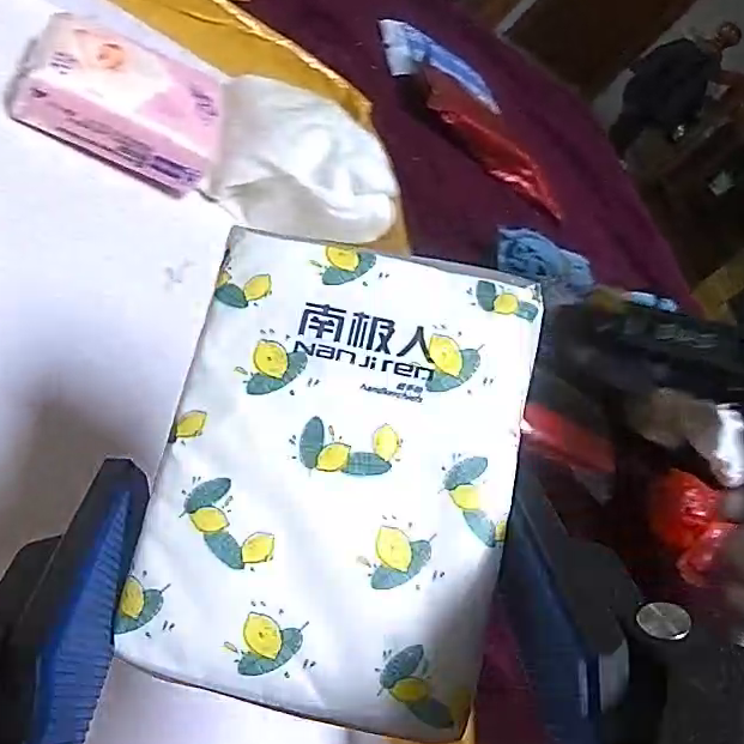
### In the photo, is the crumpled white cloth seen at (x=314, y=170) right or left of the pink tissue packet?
right

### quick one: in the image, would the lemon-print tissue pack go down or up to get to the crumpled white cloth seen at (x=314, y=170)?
up

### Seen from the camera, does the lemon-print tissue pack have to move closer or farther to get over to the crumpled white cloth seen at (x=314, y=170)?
farther

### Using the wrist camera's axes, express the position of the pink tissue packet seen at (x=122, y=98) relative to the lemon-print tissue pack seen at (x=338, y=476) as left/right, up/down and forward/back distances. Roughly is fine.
7 cm left, 9 cm up, 14 cm forward

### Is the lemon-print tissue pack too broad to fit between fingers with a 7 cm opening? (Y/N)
N

